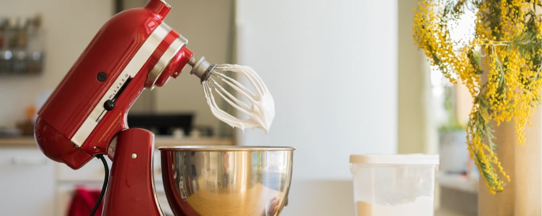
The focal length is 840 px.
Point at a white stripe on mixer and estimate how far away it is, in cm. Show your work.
Pixel: (120, 82)
Endpoints: (73, 142), (165, 24)
Size in the image = sqrt((165 - 73)^2 + (142 - 24)^2) = 150 px
Actual size ≈ 24.2 cm
Depth = focal length * actual size / size in the image = 840 * 24.2 / 150 = 135.5 cm
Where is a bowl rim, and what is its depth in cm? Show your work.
Pixel: (224, 148)
Endpoints: (158, 148), (294, 148)
Size in the image = 294 - 158 = 136 px
Actual size ≈ 21.0 cm
Depth = focal length * actual size / size in the image = 840 * 21.0 / 136 = 129.7 cm
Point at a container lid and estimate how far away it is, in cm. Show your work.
Pixel: (395, 158)
Endpoints: (350, 158), (438, 159)
Size in the image = sqrt((438 - 350)^2 + (159 - 158)^2) = 88 px
Actual size ≈ 15.1 cm
Depth = focal length * actual size / size in the image = 840 * 15.1 / 88 = 144.1 cm
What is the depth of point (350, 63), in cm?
201.2
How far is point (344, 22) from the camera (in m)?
2.02
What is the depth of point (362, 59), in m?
2.01
